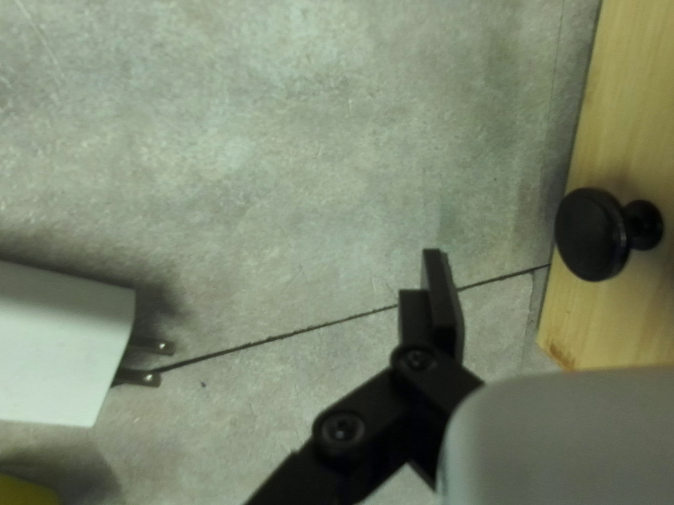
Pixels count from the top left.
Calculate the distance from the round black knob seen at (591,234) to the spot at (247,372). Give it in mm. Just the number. 134
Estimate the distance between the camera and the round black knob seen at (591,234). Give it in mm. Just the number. 163
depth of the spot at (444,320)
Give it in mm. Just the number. 111
